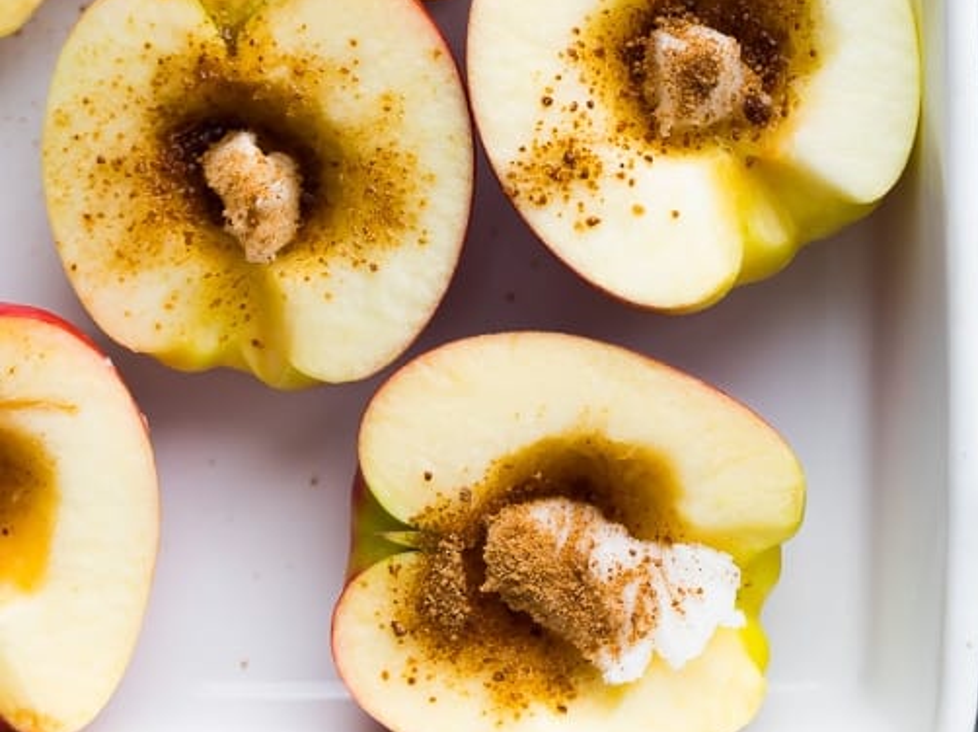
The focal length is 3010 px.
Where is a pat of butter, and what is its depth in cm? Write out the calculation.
Location: (610, 586)
Opposite edges: (486, 542), (741, 625)
Size in the image = sqrt((741 - 486)^2 + (625 - 542)^2) = 268 px
Physical size: about 4.5 cm
Depth = focal length * physical size / size in the image = 3010 * 4.5 / 268 = 50.5 cm
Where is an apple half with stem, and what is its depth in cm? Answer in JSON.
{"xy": [694, 69], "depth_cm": 50.3}
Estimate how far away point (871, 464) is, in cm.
54.3
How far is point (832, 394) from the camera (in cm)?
54.4
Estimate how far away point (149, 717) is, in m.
0.531
